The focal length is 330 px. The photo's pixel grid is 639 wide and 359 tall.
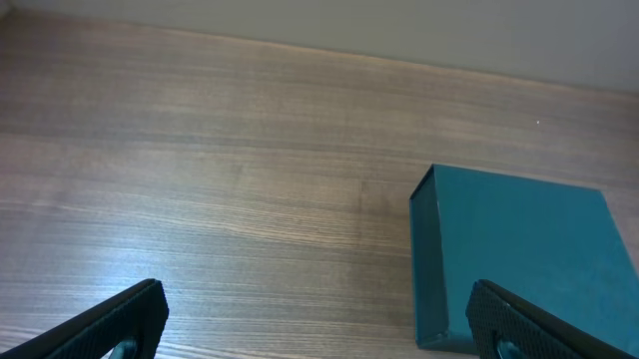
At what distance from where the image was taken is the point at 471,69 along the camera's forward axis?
60.8 centimetres

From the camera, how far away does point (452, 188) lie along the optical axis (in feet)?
1.15

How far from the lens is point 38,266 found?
339 mm

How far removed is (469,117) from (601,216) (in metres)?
0.24

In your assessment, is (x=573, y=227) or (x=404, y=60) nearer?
(x=573, y=227)

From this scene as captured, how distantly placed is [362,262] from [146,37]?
527 mm

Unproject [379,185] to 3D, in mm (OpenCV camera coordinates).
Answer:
(82, 8, 442)

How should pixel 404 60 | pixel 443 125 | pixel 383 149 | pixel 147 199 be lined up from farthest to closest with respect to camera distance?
1. pixel 404 60
2. pixel 443 125
3. pixel 383 149
4. pixel 147 199

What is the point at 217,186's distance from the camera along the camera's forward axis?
0.41 m

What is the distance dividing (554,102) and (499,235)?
40.6cm

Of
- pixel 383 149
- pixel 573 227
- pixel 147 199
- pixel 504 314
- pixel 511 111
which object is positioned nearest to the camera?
pixel 504 314

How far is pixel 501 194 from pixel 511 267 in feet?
0.27

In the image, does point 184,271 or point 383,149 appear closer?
point 184,271

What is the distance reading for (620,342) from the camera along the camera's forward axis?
0.28m

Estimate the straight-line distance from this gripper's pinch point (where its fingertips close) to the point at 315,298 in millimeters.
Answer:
273

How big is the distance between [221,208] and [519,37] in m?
0.57

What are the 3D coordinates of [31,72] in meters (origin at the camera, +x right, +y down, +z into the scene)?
(-0.438, -0.165, 0.488)

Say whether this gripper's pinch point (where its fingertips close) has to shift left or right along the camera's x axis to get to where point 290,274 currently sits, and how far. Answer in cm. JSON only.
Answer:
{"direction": "left", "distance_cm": 3.2}

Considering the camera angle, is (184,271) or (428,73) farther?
(428,73)

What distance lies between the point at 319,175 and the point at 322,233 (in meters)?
0.09

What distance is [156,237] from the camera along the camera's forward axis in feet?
1.21

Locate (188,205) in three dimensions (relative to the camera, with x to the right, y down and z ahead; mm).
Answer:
(-161, 31, 395)

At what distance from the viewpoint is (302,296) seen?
352 mm

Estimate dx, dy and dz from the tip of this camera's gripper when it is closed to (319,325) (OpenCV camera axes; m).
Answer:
(0.001, 0.118, 0.242)

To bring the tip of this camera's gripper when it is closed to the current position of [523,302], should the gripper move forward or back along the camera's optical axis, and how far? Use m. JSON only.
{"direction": "back", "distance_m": 0.019}

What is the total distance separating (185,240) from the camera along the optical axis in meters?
0.37

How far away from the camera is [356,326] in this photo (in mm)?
341
